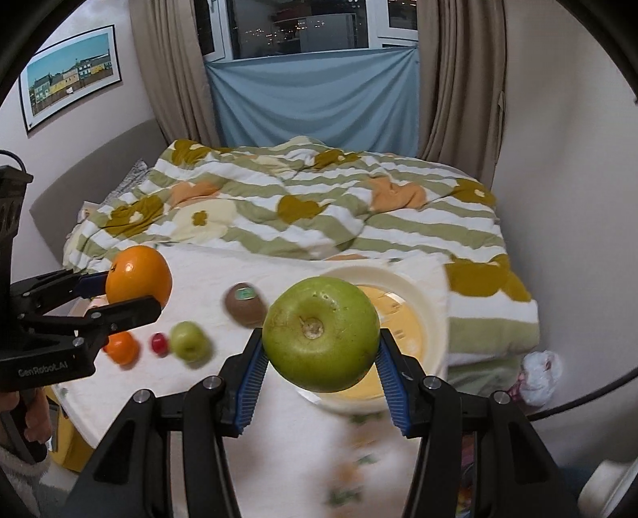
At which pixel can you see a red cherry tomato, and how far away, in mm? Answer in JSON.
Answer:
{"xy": [159, 343], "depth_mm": 280}

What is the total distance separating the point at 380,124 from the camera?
128.4cm

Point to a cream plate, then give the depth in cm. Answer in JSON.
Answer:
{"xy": [432, 304], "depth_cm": 28.2}

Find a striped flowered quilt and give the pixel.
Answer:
(320,207)

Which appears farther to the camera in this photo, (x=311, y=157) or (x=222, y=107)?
(x=222, y=107)

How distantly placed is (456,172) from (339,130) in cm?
74.0

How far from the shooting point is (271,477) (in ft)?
0.584

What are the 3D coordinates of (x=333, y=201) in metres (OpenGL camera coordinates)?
(0.046, 0.183, -0.771)

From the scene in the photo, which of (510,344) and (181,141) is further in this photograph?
(181,141)

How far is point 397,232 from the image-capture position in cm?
73.2

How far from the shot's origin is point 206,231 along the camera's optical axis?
0.798 metres

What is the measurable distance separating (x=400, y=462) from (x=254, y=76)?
176.9 centimetres

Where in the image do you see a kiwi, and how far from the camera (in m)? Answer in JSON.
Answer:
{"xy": [245, 304], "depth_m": 0.305}

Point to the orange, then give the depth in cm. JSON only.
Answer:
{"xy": [138, 281], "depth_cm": 13.0}

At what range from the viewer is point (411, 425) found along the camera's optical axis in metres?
0.056

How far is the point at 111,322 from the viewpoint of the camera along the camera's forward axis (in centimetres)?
10.0

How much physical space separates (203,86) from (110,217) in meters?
0.934

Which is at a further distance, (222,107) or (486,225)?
(222,107)

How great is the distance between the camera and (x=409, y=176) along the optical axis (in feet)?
3.167

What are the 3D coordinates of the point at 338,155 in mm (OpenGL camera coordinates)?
(97, 510, -1140)

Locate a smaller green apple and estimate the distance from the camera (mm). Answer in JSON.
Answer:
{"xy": [189, 340], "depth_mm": 261}

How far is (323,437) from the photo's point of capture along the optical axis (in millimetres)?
211

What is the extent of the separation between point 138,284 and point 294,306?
0.113 metres
